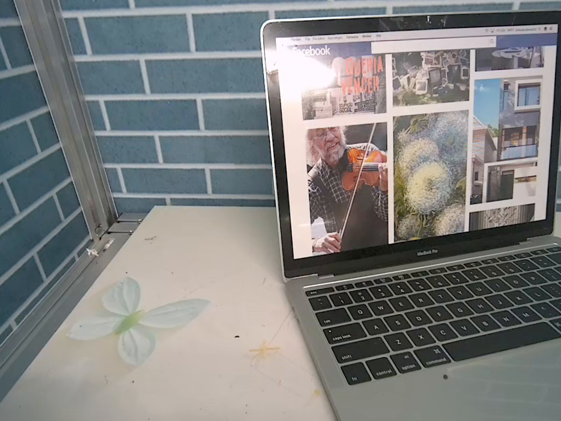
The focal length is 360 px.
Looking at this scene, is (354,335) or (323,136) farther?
(323,136)

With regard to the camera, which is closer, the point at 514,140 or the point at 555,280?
the point at 555,280

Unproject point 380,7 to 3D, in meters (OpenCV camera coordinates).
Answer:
(0.104, -0.196, 0.408)

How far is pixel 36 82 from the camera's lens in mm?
423

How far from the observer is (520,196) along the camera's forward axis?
38.3cm

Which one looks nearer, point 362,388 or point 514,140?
point 362,388

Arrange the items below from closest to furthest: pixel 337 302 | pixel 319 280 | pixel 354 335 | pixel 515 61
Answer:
1. pixel 354 335
2. pixel 337 302
3. pixel 319 280
4. pixel 515 61

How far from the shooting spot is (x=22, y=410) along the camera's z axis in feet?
0.76

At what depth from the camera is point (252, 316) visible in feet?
1.01

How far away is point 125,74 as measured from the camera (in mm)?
456

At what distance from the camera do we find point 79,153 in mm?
467

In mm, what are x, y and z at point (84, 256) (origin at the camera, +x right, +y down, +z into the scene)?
(-242, 55, 437)

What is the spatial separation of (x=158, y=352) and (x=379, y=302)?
189mm

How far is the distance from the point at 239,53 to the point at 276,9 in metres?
0.06

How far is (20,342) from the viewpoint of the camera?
0.31 metres

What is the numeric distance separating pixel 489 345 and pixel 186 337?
9.33 inches

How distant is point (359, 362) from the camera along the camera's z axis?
0.26m

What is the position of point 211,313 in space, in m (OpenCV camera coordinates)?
(-0.061, 0.087, 0.310)

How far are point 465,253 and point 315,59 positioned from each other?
23.4cm

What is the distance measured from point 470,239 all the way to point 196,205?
1.104 ft

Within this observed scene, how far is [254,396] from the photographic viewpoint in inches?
9.31

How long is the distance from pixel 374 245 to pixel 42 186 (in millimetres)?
380

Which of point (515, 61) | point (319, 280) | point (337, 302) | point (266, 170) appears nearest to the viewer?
point (337, 302)
